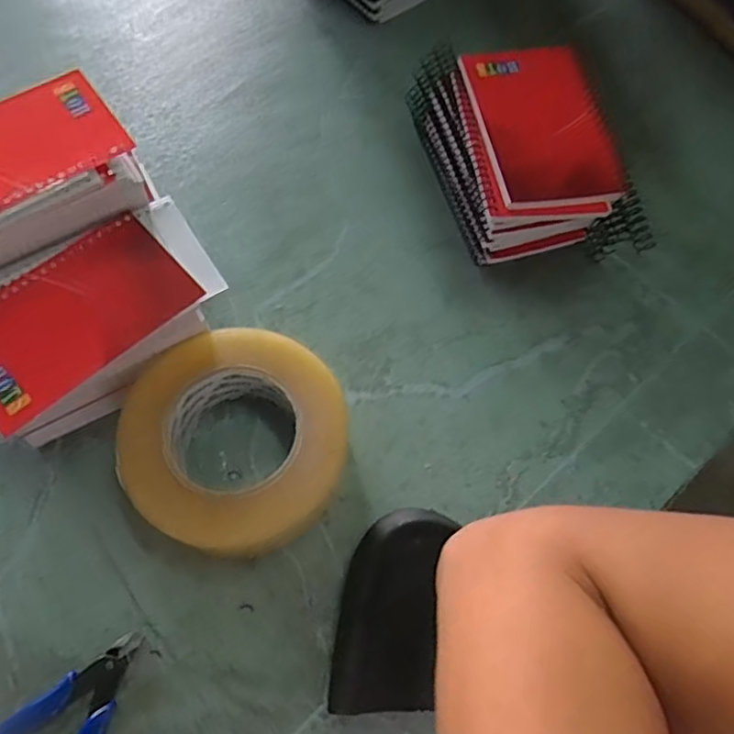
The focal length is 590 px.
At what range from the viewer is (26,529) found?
0.367m

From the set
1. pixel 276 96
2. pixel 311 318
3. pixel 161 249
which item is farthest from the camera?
pixel 276 96

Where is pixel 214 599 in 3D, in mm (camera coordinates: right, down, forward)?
(-91, 138, 353)

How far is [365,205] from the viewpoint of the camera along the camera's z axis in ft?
1.535

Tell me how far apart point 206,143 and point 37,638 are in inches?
14.99

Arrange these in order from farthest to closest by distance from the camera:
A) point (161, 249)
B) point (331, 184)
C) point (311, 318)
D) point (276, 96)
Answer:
point (276, 96) > point (331, 184) > point (311, 318) > point (161, 249)

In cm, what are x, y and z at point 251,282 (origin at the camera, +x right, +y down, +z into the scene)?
(-8.6, -6.3, 44.2)

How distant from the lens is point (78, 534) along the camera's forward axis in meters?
0.365

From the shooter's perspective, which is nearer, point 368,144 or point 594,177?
point 594,177

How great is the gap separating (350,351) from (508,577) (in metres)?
0.252

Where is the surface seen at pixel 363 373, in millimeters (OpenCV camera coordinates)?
(-2, 5, 415)

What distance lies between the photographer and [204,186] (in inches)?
18.79

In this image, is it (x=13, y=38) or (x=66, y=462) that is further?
(x=13, y=38)

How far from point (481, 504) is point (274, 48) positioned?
451mm

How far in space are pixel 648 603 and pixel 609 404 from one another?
10.06 inches

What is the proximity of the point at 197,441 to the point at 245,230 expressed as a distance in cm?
17.1

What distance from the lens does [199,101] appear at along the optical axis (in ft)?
1.707

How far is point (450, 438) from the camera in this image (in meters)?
0.397

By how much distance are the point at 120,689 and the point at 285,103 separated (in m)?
0.458

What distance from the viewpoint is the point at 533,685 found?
0.527ft

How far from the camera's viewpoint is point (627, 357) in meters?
0.425

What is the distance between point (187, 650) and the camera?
342 millimetres

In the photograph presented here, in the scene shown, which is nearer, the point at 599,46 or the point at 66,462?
the point at 66,462
